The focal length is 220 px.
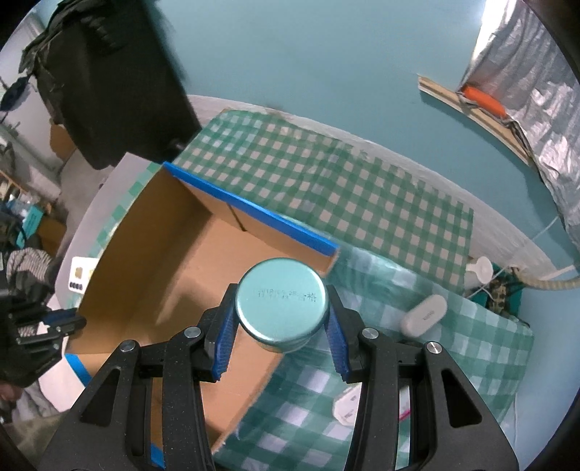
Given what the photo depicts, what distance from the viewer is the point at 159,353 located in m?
0.066

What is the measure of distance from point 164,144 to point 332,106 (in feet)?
2.750

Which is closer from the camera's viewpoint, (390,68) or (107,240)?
(107,240)

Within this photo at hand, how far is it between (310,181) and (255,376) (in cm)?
59.5

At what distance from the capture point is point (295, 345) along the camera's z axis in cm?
9.4

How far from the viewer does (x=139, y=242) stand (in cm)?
25.0

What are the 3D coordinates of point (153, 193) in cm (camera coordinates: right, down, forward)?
(-15.7, -5.0, 24.0)

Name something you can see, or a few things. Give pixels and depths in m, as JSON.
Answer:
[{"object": "open cardboard box", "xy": [174, 261], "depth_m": 0.303}, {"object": "green checked cloth", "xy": [363, 188], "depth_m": 0.687}, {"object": "white oval case", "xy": [424, 315], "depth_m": 0.224}, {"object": "white packet", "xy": [348, 408], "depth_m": 0.198}, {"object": "round teal tin", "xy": [281, 303], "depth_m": 0.095}]

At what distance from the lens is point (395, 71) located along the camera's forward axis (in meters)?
0.411

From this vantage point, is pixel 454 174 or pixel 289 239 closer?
pixel 289 239

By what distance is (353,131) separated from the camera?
69.7cm

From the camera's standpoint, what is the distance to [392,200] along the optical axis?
66.9cm

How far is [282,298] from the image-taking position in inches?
3.78

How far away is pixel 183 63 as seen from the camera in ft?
2.300

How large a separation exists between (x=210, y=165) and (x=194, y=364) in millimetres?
833

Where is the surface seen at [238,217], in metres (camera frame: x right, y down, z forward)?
(-0.051, -0.020, 0.267)

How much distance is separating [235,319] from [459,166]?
2.575 feet

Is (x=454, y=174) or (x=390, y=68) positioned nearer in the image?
(x=390, y=68)
